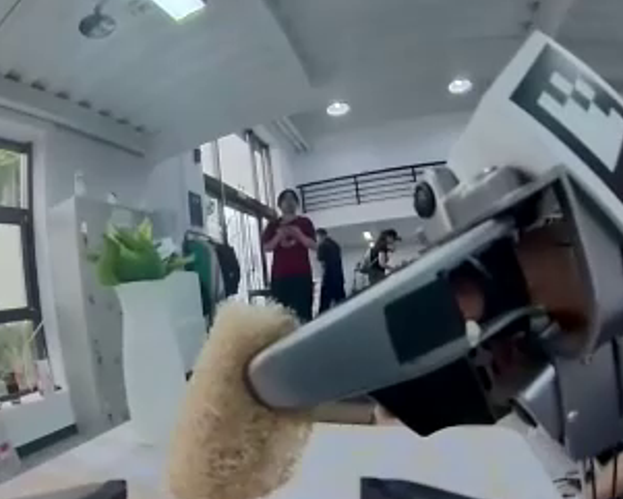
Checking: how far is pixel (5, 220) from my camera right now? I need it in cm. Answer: About 185.7 cm
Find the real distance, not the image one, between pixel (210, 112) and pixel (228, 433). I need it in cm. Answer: About 344.1 cm
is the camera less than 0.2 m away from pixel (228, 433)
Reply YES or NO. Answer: YES
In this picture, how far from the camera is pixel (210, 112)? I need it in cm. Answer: About 306.4 cm
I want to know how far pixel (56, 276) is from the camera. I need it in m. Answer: About 1.905 m
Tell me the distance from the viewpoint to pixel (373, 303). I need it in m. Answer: About 0.115 m
